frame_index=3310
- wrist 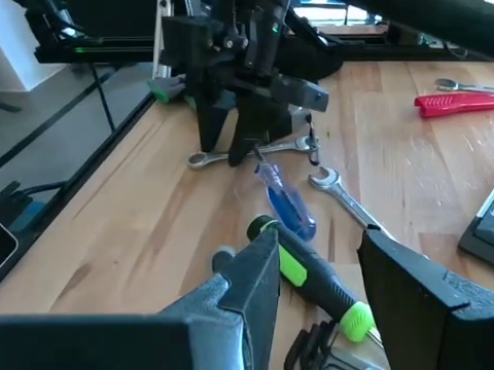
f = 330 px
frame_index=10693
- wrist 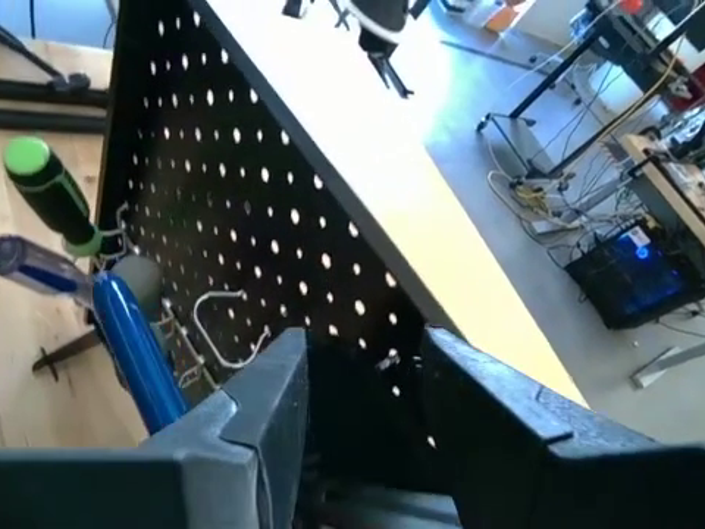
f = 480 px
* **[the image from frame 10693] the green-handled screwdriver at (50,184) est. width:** 0.028m
